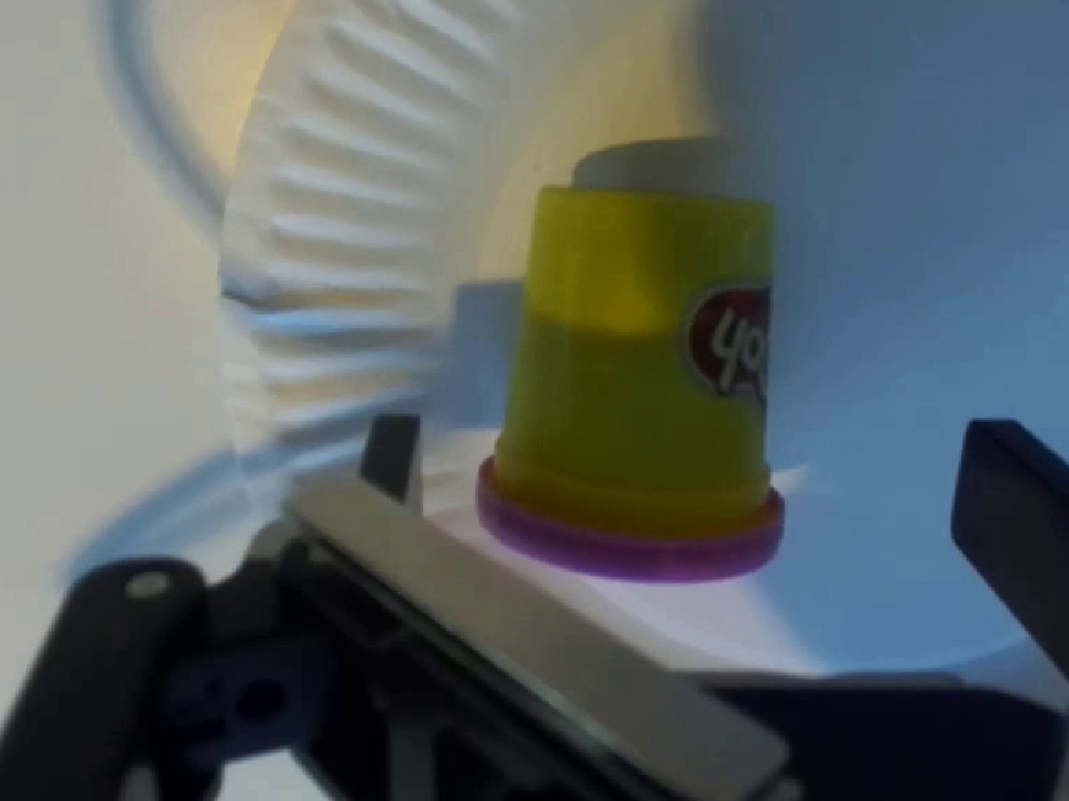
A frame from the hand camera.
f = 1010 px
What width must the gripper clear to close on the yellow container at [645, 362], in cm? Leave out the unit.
3.8
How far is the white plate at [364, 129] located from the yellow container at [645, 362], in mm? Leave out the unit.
64
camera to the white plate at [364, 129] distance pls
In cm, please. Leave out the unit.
16.8
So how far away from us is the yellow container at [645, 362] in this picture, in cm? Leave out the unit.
13.9
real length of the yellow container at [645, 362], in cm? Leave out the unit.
5.4
